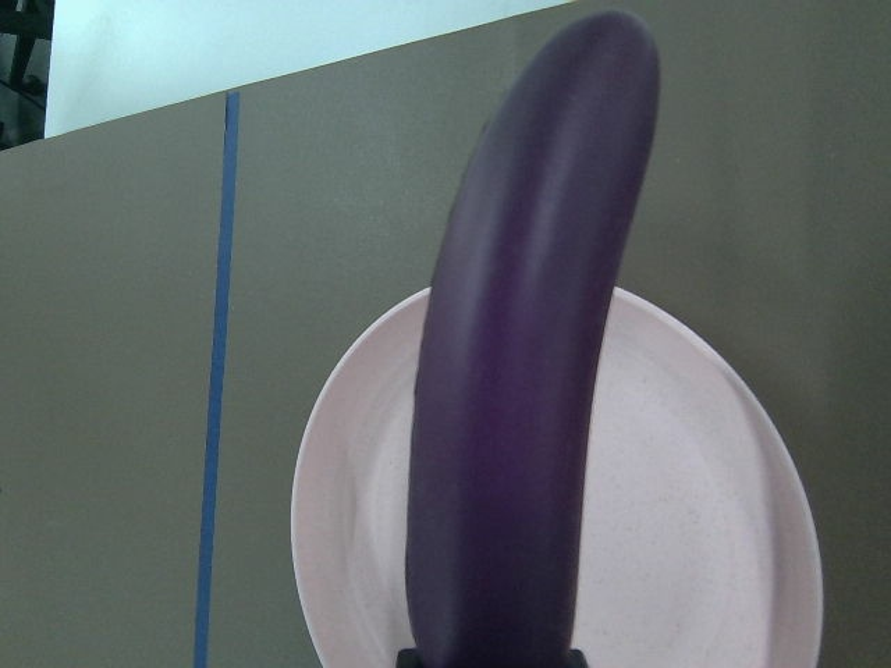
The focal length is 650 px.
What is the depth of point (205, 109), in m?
0.376
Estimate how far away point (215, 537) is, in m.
0.352
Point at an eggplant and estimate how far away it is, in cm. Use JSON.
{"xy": [536, 233], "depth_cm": 11.4}
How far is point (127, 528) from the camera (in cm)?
39.0
